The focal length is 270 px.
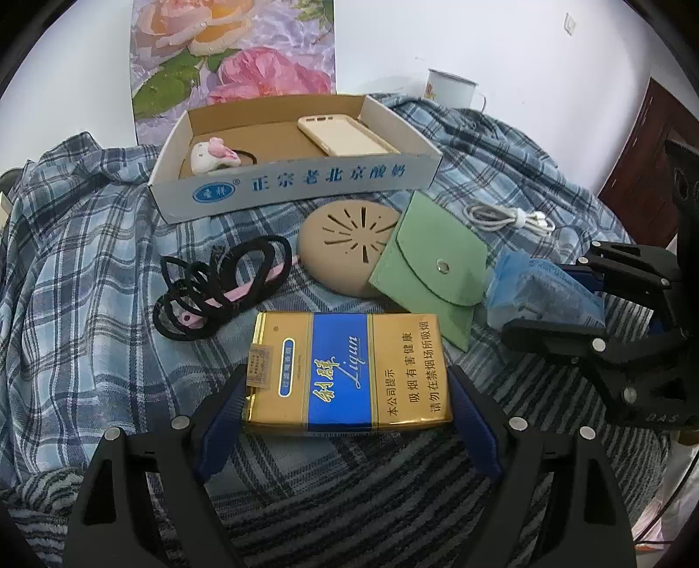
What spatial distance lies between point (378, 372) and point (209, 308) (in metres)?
0.087

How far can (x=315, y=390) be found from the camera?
10.0cm

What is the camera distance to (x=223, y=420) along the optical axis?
7.5 centimetres

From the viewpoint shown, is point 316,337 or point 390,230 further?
point 390,230

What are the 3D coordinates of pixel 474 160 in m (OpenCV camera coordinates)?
(0.146, -0.156, 0.261)

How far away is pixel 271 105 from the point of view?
0.262 metres

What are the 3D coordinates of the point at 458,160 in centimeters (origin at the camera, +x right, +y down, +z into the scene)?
(12.9, -15.8, 26.8)

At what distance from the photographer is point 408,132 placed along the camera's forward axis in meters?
0.239

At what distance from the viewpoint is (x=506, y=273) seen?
0.369ft

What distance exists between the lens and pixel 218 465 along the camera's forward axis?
64 millimetres

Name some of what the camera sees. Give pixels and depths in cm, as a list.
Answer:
- tan vented disc (345,245): 15.5 cm
- cardboard box (302,184): 18.6 cm
- gold cigarette pack (350,372): 10.6 cm
- green snap pouch (433,271): 14.5 cm
- phone case (345,136): 27.4 cm
- small pink-and-white toy (214,157): 19.3 cm

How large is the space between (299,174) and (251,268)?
7.8cm

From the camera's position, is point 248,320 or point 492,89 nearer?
point 248,320

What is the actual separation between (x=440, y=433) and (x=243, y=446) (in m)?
0.084

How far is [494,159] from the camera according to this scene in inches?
10.79

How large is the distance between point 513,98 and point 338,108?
71.9cm

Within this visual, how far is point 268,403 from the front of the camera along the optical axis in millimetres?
95

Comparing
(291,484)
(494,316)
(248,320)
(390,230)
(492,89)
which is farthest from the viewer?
(492,89)
